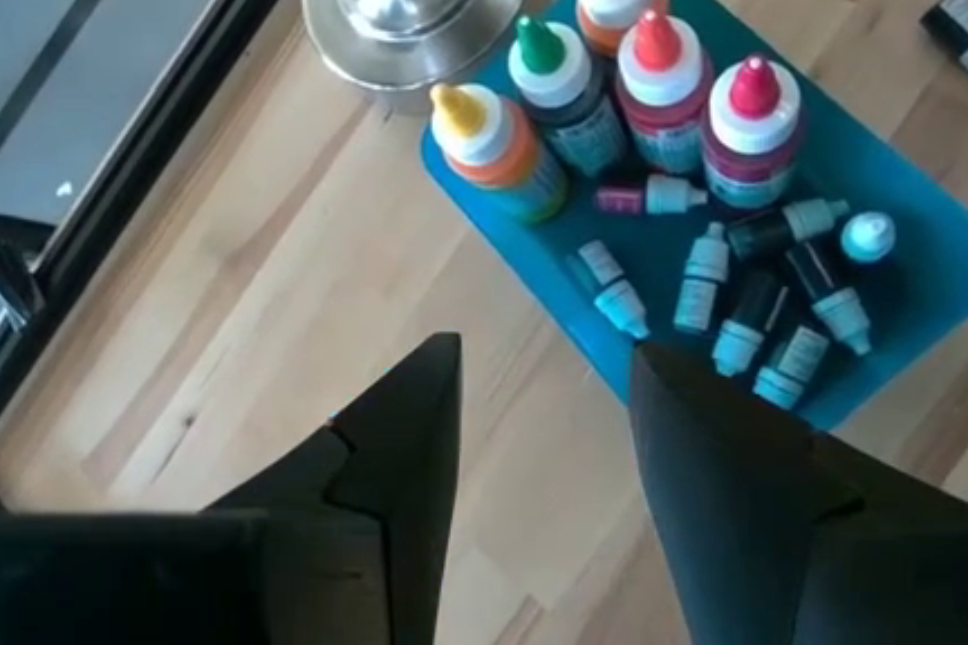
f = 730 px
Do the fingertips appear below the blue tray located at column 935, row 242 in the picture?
Yes.
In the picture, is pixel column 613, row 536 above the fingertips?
No.
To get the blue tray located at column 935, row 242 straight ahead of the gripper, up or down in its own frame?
It's down in the gripper's frame.
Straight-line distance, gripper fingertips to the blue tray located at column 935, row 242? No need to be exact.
20 centimetres from the fingertips.
